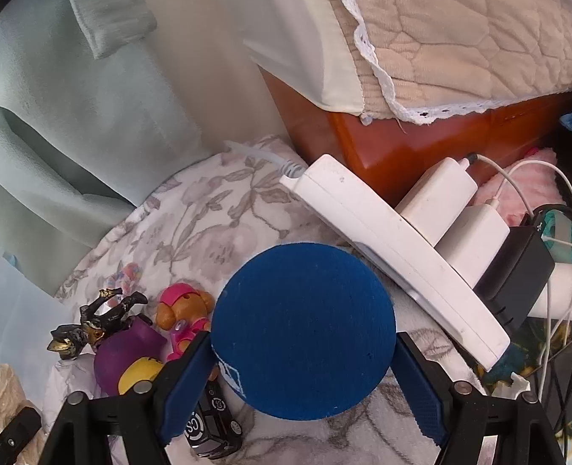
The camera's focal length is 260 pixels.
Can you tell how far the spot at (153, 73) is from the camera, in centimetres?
Approximately 18 cm.
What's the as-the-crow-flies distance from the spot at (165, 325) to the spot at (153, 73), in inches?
Approximately 8 in.
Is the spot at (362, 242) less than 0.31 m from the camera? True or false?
True.
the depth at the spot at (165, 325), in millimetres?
Approximately 163 mm.
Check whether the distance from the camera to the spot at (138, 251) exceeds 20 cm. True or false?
True.
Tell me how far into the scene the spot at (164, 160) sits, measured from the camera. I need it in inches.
Approximately 10 in.
